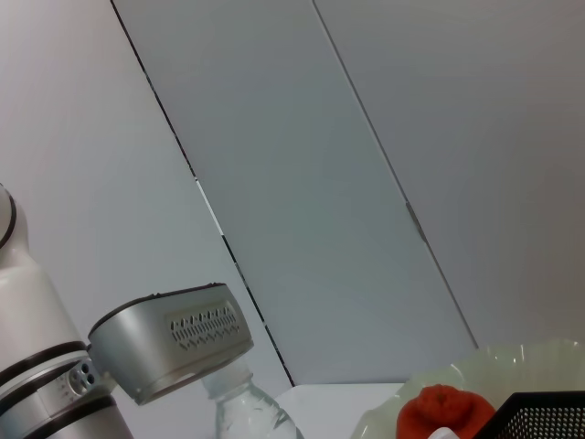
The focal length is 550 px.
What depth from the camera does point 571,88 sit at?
0.439 meters

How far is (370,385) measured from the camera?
2.514ft

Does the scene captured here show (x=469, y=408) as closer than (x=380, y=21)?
Yes

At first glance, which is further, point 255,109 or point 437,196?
point 255,109

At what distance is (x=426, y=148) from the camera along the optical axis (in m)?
0.562

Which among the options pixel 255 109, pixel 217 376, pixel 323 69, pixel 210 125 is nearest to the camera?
pixel 217 376

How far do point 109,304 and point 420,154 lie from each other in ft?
1.678

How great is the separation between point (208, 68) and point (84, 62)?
220 millimetres

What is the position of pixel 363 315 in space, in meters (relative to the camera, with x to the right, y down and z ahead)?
(0.086, 0.125, 0.736)

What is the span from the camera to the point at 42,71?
82.5 cm

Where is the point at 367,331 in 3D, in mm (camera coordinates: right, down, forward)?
(93, 148, 742)

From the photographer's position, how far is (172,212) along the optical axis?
2.935 ft

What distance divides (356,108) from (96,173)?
0.440 metres

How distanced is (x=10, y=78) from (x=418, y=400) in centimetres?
70.6

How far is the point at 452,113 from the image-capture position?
52.4cm

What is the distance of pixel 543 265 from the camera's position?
1.685 feet

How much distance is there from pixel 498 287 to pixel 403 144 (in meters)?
0.175

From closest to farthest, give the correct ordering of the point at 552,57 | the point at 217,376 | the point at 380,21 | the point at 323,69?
the point at 217,376
the point at 552,57
the point at 380,21
the point at 323,69

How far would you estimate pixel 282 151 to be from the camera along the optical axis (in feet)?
2.399

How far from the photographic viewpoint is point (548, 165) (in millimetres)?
475

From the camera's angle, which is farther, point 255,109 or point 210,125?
point 210,125

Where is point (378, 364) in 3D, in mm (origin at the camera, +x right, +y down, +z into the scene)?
(109, 194, 752)

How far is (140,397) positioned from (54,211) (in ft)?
1.955
